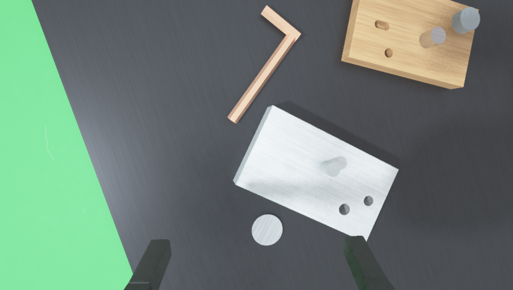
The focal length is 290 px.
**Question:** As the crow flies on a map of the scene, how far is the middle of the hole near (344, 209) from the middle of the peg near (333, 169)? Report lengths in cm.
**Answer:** 3.4 centimetres

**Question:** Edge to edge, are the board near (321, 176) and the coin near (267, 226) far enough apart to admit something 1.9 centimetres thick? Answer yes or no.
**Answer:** no

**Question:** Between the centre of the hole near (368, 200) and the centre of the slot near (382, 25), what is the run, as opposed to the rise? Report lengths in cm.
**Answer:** 13.1 centimetres

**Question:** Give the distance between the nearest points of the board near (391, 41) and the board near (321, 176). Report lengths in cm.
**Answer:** 5.8 centimetres

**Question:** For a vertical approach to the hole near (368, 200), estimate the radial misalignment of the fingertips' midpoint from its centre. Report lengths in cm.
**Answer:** 9.5 centimetres

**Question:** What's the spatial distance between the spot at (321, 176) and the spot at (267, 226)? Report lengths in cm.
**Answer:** 5.6 centimetres

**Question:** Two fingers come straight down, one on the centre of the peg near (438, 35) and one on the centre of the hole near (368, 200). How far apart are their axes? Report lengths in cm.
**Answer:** 13.1 centimetres

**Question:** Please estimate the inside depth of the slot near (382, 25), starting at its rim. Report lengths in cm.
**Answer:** 0.6 centimetres

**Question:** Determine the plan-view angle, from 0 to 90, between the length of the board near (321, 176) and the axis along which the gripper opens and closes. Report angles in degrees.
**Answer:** 27°

